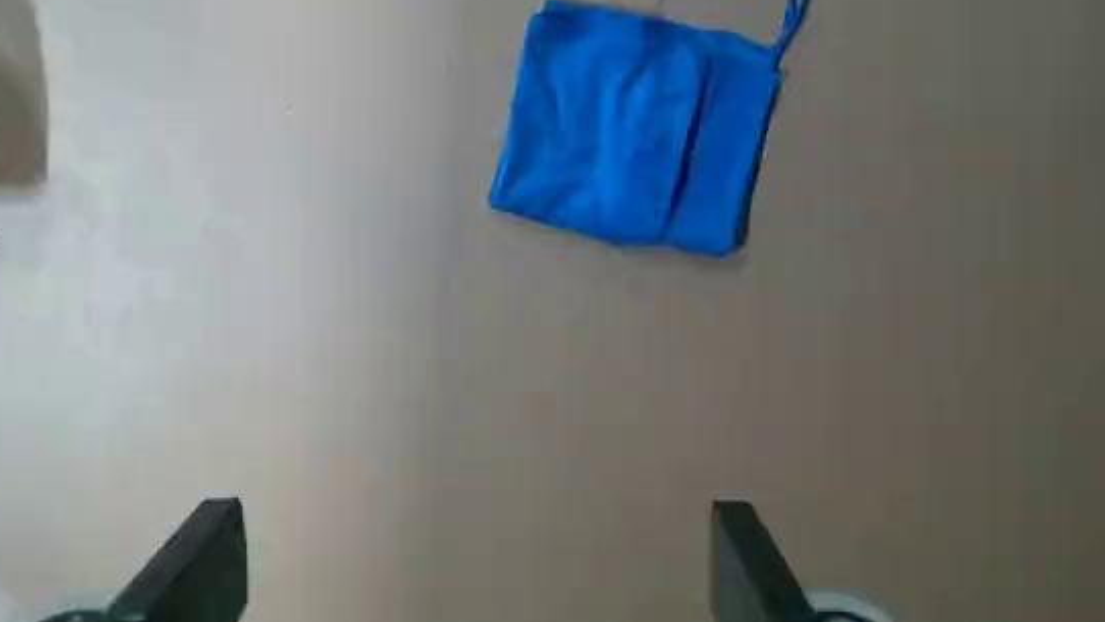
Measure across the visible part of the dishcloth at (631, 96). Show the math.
Physical span ≈ 17.2 cm
Edges: (517, 71), (768, 126)
Apparent span = √((768 - 517)² + (126 - 71)²) = 257 px
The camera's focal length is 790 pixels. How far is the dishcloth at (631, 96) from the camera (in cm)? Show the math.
Distance = focal length · physical span / apparent span = 790 · 17.2 / 257 = 52.9 cm
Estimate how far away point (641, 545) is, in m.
0.60
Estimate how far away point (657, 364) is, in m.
0.57
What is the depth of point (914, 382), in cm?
56.1
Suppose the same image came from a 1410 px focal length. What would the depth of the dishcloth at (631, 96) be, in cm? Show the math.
Distance = focal length · physical span / apparent span = 1410 · 17.2 / 257 = 94.4 cm
